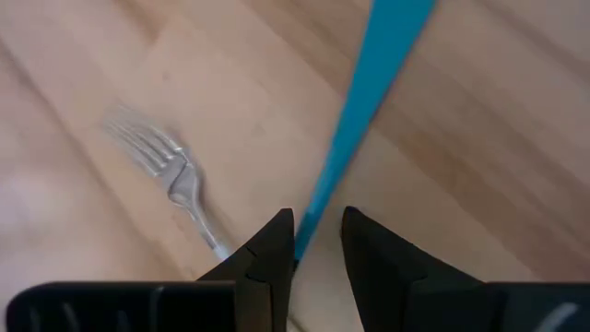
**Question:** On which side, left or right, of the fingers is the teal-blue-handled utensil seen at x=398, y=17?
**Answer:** Right.

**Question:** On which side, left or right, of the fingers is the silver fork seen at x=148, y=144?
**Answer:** Left.

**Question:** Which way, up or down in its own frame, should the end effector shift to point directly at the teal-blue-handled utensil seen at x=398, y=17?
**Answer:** Up.

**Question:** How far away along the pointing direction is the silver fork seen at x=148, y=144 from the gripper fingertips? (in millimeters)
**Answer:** 47 millimeters.

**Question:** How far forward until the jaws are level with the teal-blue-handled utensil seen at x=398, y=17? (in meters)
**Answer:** 0.018 meters.

